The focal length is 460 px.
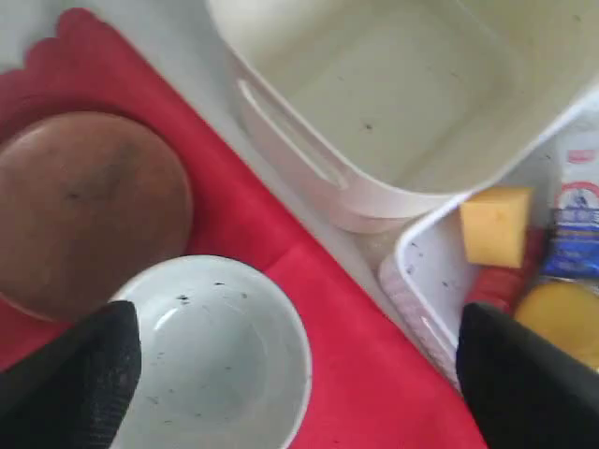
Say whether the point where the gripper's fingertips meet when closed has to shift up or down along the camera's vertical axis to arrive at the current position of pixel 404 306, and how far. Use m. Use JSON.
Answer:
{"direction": "down", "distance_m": 0.031}

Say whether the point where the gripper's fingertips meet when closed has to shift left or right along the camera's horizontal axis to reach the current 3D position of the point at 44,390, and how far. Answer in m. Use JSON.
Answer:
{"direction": "left", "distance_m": 0.043}

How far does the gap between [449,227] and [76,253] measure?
0.879 feet

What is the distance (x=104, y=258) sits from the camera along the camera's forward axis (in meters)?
0.319

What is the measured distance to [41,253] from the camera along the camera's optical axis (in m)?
0.316

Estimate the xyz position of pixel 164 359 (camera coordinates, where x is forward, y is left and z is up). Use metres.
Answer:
(0.306, 0.088, -0.101)

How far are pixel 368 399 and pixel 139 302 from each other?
162mm

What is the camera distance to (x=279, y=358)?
0.293 metres

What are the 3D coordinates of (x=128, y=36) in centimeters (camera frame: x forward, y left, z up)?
(37.1, 13.5, 13.5)

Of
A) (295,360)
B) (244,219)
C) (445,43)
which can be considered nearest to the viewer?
(295,360)

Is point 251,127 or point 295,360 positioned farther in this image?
point 251,127

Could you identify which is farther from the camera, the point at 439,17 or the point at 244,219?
the point at 439,17

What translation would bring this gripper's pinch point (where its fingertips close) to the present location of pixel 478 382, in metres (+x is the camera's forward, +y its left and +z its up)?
(-0.016, -0.039, -0.006)

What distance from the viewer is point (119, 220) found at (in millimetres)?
326

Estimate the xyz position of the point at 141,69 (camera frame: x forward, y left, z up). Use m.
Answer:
(0.355, 0.119, 0.104)

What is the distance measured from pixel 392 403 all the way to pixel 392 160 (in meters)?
0.175

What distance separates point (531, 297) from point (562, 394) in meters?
0.253

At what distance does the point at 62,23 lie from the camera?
0.358 m

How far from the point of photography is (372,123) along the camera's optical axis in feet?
1.201

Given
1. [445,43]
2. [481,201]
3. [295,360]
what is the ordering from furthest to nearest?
1. [445,43]
2. [481,201]
3. [295,360]

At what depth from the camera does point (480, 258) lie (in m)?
0.321

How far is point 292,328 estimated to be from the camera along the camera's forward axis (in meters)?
0.277

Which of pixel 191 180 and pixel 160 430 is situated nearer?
pixel 160 430

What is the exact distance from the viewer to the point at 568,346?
28.4 centimetres

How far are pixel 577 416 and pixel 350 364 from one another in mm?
255

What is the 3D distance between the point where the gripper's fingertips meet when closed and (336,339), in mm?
206

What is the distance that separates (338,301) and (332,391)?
5.9cm
